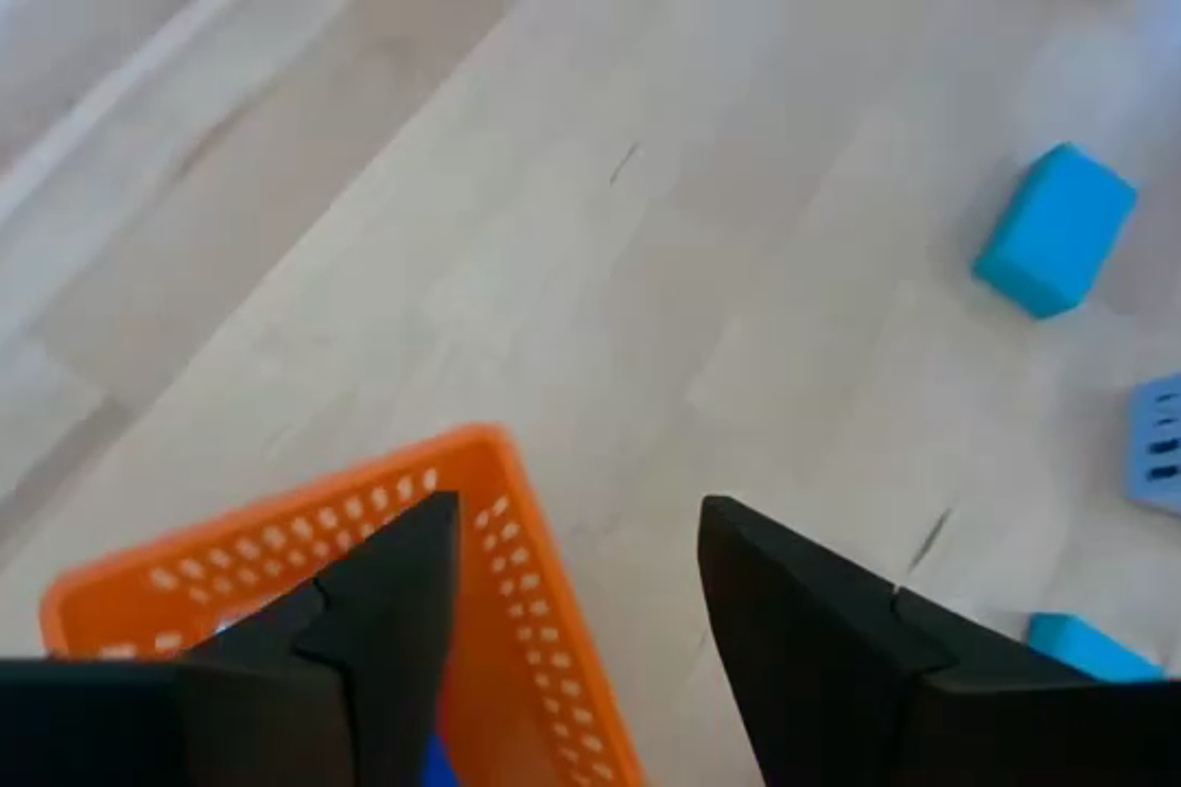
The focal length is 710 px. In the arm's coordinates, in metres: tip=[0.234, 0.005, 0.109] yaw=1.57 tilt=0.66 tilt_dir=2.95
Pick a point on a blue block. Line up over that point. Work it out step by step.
Blue block: at (1046, 250)
Spot straight below the gripper: (505, 563)
Offset right in the image ≈ 0.206 m
Offset up in the image ≈ 0.116 m
Image right, in the arm's axes = (cos(yaw), sin(yaw)) = (cos(1.57), sin(1.57)) = (0.001, 1.000)
Image up, in the arm's axes = (-sin(yaw), cos(yaw)) = (-1.000, 0.001)
Move = offset right × image right + offset up × image up = 0.206 × (0.001, 1.000) + 0.116 × (-1.000, 0.001) = (-0.116, 0.206) m
Target = tip + move = (0.234, 0.005) + (-0.116, 0.206) = (0.118, 0.211) m
Length of the move = √((-0.116)² + 0.206²) = 0.236 m
Already lined up (within 0.02 m)? 0.236 ≥ 0.02, so no
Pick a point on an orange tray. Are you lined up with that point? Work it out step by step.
Orange tray: at (532, 731)
Spot straight below the gripper: (505, 563)
Offset right in the image ≈ 0.012 m
Offset up in the image ≈ -0.046 m
Image right, in the arm's axes = (cos(yaw), sin(yaw)) = (cos(1.57), sin(1.57)) = (0.001, 1.000)
Image up, in the arm's axes = (-sin(yaw), cos(yaw)) = (-1.000, 0.001)
Move = offset right × image right + offset up × image up = 0.012 × (0.001, 1.000) + (-0.046) × (-1.000, 0.001) = (0.046, 0.012) m
Target = tip + move = (0.234, 0.005) + (0.046, 0.012) = (0.280, 0.017) m
Length of the move = √(0.046² + 0.012²) = 0.048 m
Lined up (within 0.02 m)? 0.048 ≥ 0.02, so no
